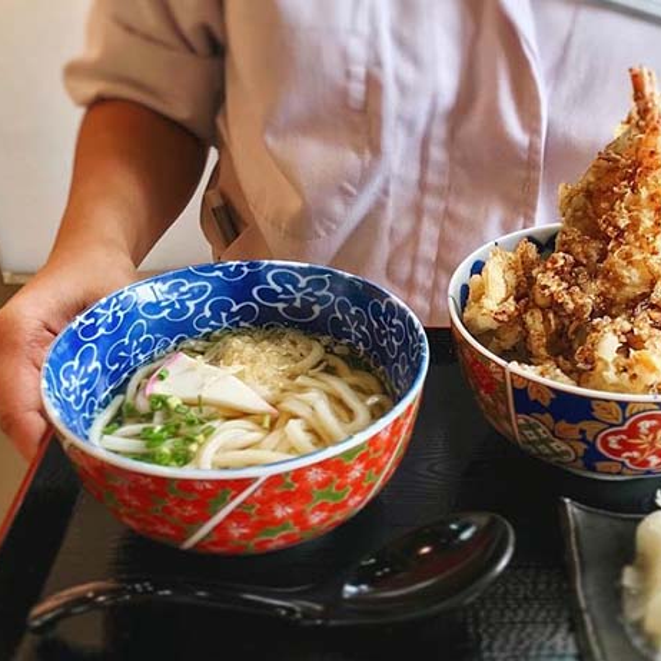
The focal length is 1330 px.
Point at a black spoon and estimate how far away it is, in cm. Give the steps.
Location: (341, 598)
Opposite edges: (27, 620), (508, 560)
Size in pixels = √((508 − 27)² + (620 − 560)²) = 485 px
Physical size ≈ 19.5 cm
Distance from the camera = focal length × physical size / size in pixels = 1330 × 19.5 / 485 = 53.5 cm
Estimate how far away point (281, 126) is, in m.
0.688
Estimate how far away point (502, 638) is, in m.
0.520
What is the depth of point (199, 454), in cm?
55.3
